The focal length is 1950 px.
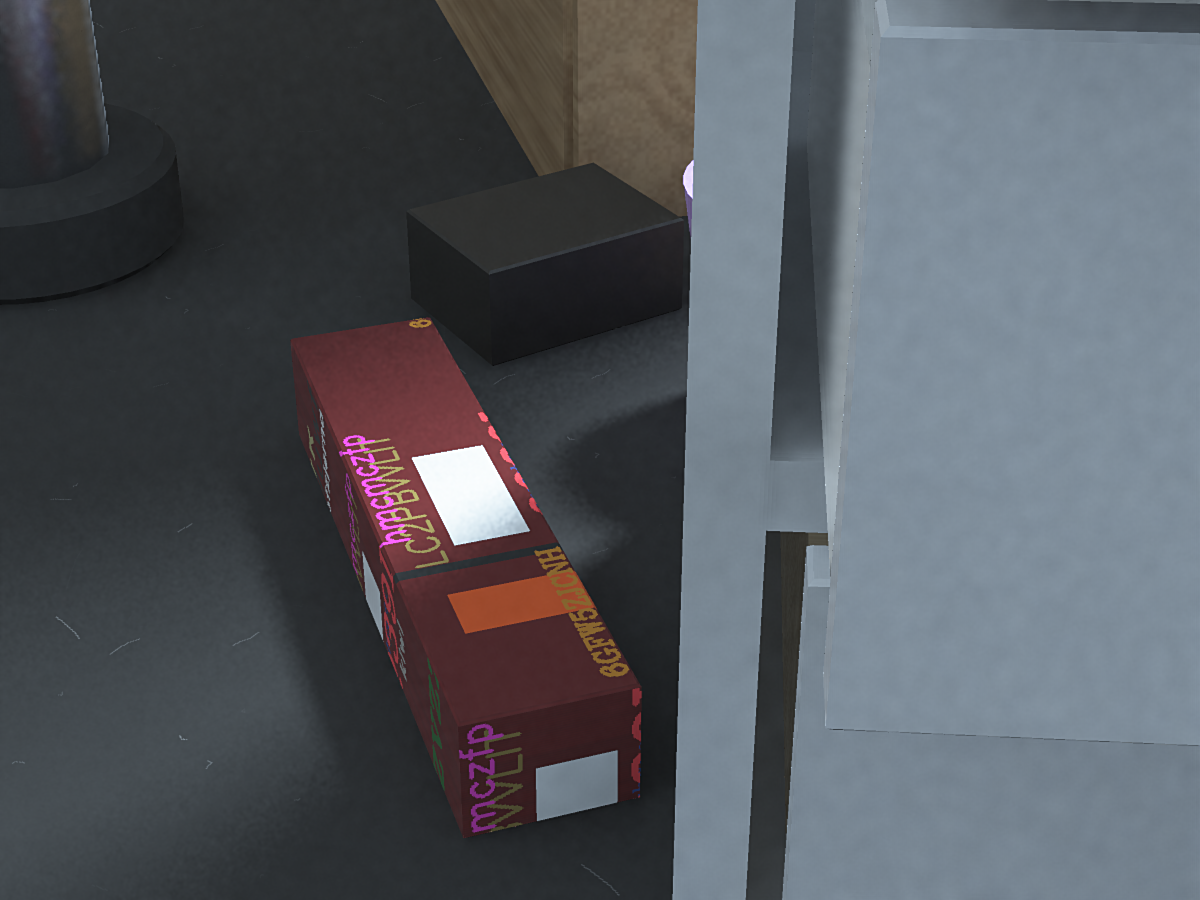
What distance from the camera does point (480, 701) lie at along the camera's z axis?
1.427 ft

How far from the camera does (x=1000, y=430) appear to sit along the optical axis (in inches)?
9.60

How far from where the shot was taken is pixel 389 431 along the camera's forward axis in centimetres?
53.4

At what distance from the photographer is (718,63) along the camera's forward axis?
0.297 meters

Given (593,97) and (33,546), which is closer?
(33,546)

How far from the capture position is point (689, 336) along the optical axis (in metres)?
0.322

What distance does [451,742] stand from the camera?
0.440m

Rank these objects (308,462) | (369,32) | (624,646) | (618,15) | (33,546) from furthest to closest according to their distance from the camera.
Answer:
(369,32) > (618,15) > (308,462) > (33,546) > (624,646)

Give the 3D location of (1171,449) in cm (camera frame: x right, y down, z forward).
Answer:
(7.1, 0.0, 24.3)

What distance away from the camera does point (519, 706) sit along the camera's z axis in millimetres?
433

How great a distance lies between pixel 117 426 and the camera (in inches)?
23.72

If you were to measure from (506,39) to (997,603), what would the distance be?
570 mm

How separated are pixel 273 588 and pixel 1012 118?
1.131 ft

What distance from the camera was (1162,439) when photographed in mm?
243

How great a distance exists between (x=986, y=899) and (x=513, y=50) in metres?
0.490

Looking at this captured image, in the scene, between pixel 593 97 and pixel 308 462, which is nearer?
pixel 308 462

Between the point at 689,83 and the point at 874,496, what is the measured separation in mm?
476

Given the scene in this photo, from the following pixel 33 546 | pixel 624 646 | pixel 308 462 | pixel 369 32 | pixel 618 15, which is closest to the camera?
pixel 624 646

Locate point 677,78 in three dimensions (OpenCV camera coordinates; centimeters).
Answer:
(2.8, -13.4, 70.3)

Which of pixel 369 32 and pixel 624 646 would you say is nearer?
pixel 624 646

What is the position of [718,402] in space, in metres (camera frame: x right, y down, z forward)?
(0.020, -0.008, 0.328)

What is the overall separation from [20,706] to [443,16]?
1.691 ft

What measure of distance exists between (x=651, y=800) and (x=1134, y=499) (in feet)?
0.756
